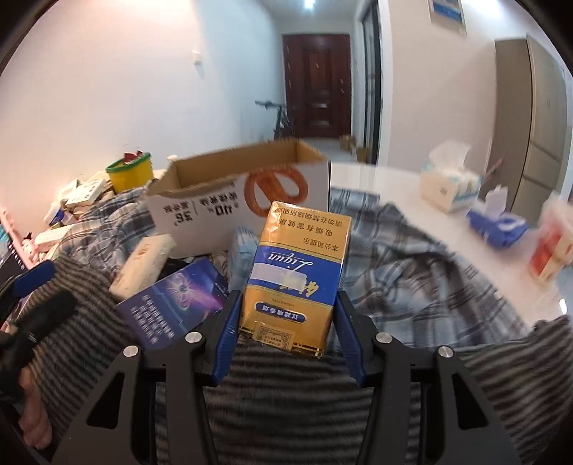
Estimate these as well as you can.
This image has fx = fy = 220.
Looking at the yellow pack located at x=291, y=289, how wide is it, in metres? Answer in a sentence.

For the yellow pack located at x=291, y=289, the width is 0.045 m.

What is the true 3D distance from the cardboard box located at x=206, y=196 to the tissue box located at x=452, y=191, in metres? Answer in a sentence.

The cardboard box located at x=206, y=196 and the tissue box located at x=452, y=191 are 0.396 m apart.

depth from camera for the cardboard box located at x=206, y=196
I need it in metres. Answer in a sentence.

Looking through the camera, the cardboard box located at x=206, y=196 is about 0.220 m away.

